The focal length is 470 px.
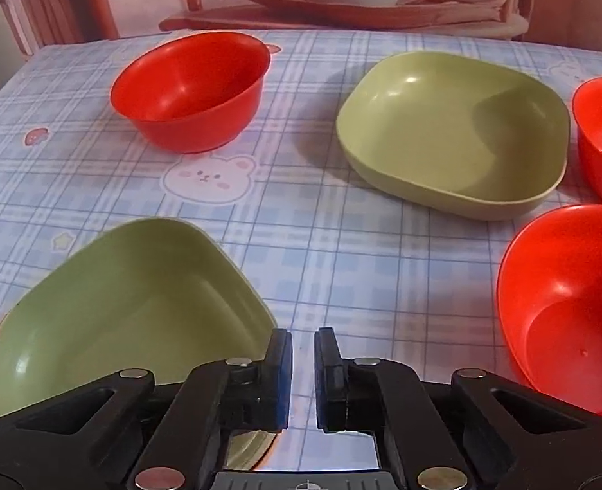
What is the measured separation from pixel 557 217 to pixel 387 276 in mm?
96

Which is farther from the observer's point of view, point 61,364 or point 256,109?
point 256,109

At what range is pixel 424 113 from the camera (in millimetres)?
331

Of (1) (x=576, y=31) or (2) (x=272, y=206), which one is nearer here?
(2) (x=272, y=206)

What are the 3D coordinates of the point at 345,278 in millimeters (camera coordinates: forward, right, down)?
(261, 24, 18)

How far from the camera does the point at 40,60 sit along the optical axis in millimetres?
494

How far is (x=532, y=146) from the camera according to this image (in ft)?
0.966

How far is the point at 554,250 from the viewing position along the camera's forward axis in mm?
216

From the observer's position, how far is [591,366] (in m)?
0.206

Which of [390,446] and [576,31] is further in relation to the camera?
[576,31]

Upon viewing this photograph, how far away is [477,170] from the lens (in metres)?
0.297

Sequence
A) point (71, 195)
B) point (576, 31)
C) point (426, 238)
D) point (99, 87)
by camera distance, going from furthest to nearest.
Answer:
1. point (576, 31)
2. point (99, 87)
3. point (71, 195)
4. point (426, 238)

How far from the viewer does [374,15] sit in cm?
51.8

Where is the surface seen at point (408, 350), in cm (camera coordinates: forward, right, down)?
(23.0, 5.3, 5.2)

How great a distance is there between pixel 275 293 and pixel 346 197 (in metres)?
0.079

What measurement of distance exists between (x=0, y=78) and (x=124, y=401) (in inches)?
56.83

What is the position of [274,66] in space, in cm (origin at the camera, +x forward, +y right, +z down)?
(40.2, -2.3, -15.6)

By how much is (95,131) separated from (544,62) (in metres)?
0.404

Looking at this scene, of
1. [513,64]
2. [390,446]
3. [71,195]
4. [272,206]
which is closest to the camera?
[390,446]

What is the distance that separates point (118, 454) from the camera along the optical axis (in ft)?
0.223

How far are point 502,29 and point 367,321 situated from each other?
460mm

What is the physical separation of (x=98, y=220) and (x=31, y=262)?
5.6 centimetres

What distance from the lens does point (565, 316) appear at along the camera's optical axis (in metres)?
0.223
